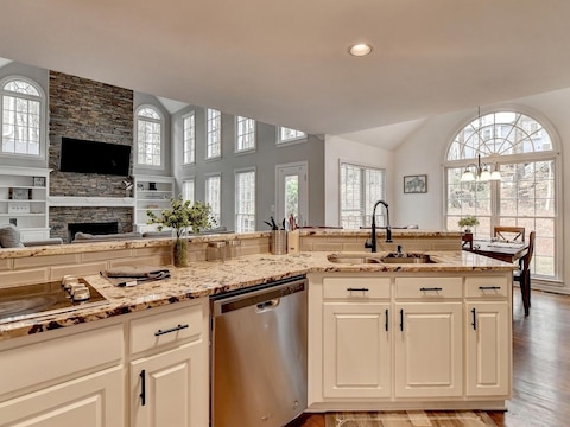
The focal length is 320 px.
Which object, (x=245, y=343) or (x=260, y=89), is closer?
(x=245, y=343)

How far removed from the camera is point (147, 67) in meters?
2.68

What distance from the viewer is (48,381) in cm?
110

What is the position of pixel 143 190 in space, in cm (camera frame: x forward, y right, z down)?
(953, -407, -68)

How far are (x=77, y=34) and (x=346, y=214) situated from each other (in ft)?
15.5

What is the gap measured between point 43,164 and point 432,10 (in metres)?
8.75

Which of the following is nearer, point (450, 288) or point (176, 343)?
point (176, 343)

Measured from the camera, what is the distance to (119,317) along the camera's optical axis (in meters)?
1.26

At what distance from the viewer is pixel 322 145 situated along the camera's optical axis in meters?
5.59

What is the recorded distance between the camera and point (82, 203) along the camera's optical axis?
8116 mm

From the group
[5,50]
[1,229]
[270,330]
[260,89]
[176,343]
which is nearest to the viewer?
[176,343]

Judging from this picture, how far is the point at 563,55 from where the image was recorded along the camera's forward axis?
224cm

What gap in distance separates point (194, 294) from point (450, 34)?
224 cm

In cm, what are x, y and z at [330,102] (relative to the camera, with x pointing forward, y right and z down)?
(362, 53, -127)

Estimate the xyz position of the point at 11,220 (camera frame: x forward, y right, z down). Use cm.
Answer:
(729, -588, 13)

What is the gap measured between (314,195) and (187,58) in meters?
3.64

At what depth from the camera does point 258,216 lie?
717 centimetres

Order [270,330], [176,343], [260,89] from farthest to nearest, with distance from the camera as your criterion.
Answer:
[260,89] > [270,330] > [176,343]

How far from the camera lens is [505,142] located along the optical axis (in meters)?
5.25

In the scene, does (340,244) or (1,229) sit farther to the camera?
(1,229)

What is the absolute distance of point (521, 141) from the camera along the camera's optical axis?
5058 mm

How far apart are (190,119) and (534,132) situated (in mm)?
8209

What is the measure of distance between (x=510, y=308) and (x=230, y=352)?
1728mm
